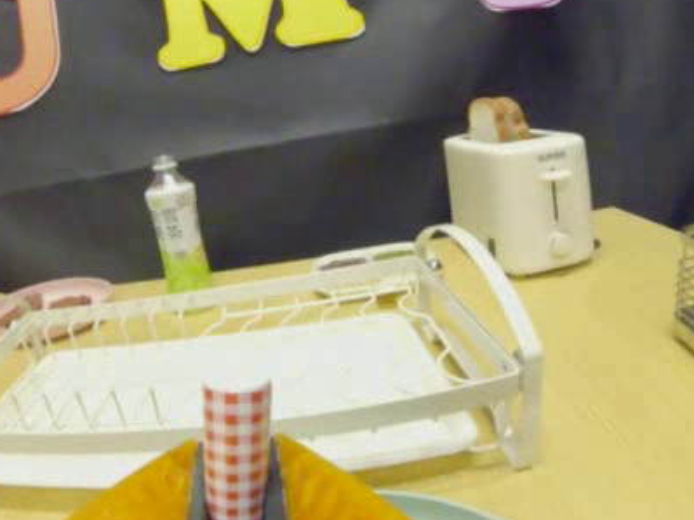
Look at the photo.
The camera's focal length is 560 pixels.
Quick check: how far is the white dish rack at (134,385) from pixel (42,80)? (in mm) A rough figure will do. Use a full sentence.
The white dish rack at (134,385) and pixel (42,80) sit about 676 mm from each other.
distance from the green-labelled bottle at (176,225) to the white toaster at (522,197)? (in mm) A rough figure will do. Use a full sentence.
As the crow flies, the green-labelled bottle at (176,225) to the white toaster at (522,197) is 410 mm.
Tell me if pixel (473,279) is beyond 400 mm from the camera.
Yep
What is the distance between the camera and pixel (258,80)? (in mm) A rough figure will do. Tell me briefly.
The camera is separated from pixel (258,80) by 867 mm.
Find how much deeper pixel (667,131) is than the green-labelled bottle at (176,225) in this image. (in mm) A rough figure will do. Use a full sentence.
The front-to-back separation from the green-labelled bottle at (176,225) back to pixel (667,131) is 280 mm.
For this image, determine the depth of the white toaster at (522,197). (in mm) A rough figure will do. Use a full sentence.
The depth at the white toaster at (522,197) is 615 mm.
